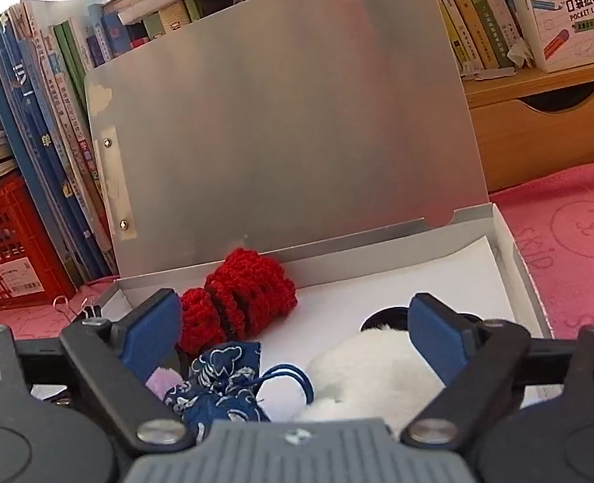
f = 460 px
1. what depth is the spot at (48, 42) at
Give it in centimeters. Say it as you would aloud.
thirty-six centimetres
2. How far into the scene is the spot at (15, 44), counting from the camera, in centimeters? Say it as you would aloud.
thirty-five centimetres
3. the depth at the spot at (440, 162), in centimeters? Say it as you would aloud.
thirty-one centimetres
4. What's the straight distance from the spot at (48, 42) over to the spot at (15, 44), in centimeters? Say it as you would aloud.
three centimetres
